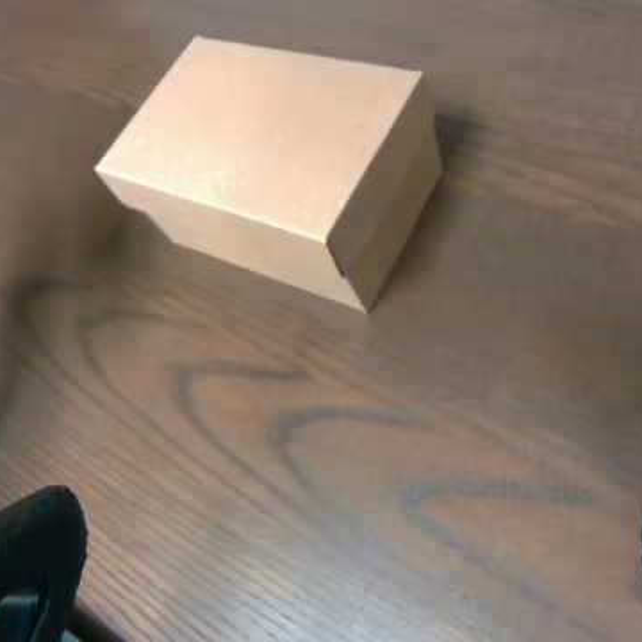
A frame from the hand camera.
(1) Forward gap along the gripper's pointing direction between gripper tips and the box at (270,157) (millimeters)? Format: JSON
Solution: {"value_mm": 298}
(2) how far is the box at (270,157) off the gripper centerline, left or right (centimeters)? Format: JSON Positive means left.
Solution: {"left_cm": 5.7}
